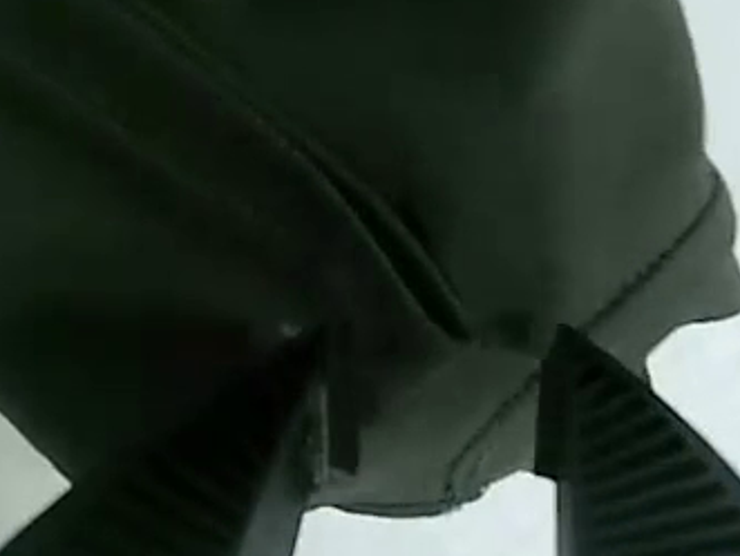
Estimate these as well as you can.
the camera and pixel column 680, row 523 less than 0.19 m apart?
yep
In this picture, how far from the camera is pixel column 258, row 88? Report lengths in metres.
0.141 m
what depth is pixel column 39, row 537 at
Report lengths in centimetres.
9.1 cm
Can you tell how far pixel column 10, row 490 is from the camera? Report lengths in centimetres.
19.5 cm
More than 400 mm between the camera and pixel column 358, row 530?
nope
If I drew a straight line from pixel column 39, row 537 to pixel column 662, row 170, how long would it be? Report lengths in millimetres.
102 mm
